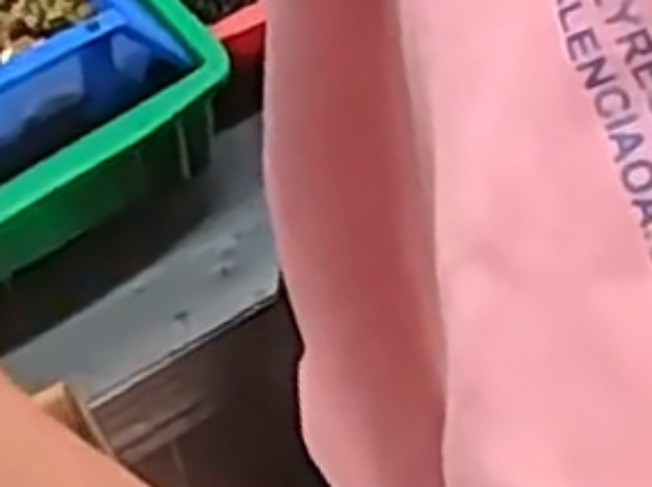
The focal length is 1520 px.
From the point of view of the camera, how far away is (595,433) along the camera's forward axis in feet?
0.919

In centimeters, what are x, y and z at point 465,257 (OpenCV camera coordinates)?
(2.9, 0.3, 32.2)

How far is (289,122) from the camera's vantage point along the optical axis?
0.380m

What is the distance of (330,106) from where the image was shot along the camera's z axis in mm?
367

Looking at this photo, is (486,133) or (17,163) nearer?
(486,133)

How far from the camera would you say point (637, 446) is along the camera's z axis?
26.5cm

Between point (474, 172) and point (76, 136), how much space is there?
368mm

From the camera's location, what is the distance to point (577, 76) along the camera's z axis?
0.851 ft

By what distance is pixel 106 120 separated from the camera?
652 mm

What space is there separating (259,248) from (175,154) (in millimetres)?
62

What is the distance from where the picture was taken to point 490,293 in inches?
12.26

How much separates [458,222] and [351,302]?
0.074 meters

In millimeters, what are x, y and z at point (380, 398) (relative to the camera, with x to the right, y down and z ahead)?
(14, 40, 394)

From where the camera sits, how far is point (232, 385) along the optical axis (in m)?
0.735

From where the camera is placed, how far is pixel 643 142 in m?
0.255

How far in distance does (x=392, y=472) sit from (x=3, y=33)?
13.55 inches

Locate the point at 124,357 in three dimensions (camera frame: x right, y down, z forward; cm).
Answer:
(-8.9, 5.0, 67.1)

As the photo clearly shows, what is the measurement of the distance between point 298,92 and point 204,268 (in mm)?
329

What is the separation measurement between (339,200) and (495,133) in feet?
0.294
